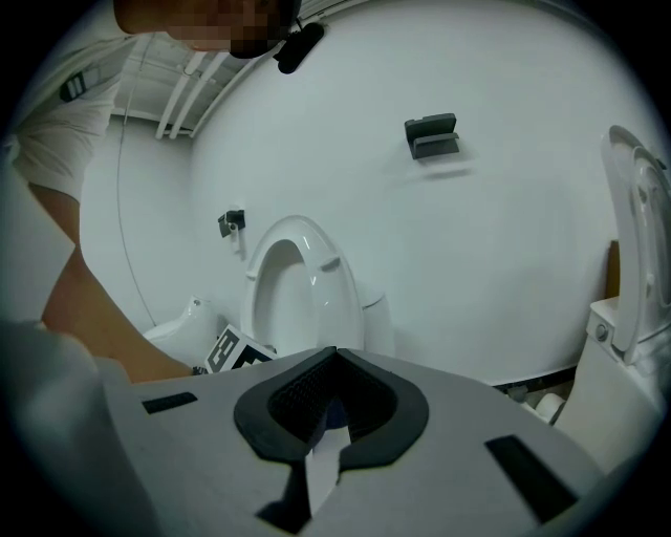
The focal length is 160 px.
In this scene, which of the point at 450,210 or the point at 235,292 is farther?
the point at 235,292

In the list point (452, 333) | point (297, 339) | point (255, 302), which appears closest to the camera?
point (297, 339)

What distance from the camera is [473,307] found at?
447mm

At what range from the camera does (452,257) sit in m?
0.459

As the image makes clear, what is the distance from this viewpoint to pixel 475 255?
42.3 cm

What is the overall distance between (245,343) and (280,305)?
0.818ft

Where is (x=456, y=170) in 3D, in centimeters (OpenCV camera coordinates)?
(39.6, -34.2, 40.1)

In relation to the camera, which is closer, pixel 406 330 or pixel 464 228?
pixel 464 228

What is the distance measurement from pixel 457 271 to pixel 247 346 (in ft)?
1.948

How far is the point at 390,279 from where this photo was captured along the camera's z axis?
0.564m

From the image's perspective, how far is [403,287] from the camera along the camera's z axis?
0.549 meters

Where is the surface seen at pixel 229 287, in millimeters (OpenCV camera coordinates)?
(-844, 119, 1084)

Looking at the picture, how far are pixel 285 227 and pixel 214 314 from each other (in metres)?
1.196

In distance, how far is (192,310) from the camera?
0.887 metres

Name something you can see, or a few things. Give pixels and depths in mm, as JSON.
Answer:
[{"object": "toilet", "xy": [299, 283], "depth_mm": 369}]

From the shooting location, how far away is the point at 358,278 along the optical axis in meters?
0.618

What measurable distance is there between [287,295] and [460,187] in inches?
24.86

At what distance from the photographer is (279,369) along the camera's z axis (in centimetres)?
7.9
